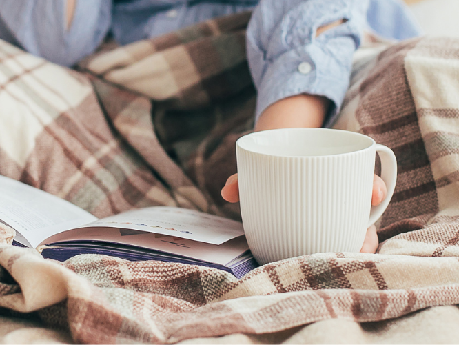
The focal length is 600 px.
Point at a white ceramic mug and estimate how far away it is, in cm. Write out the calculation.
Position in the image: (309, 190)
Edges: (241, 205), (395, 170)
Size in pixels = sqrt((395 - 241)^2 + (205 - 170)^2) = 158 px
Real size: about 10.3 cm
Depth = focal length * real size / size in pixels = 600 * 10.3 / 158 = 39.1 cm
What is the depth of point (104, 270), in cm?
38.4
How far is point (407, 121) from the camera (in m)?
0.484
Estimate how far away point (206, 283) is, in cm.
37.5
